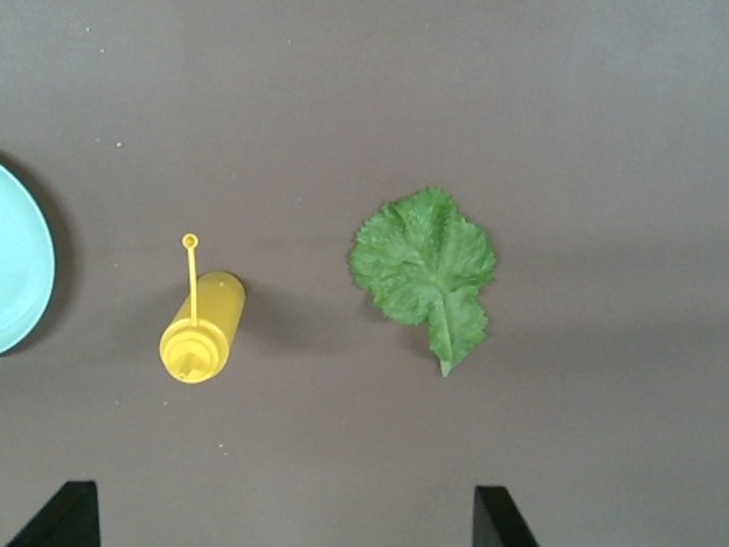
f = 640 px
> From this vantage point, how far off is the point at (609, 114)? No need to be exact.
552 mm
> Need depth of the point at (88, 369) from the camera. No need to be exact.
585 mm
> Which is the far one, the point at (624, 424) or the point at (160, 178)?
the point at (624, 424)
> Calculate the distance from the point at (88, 369) to the point at (160, 178). No need to be exact.
195 mm
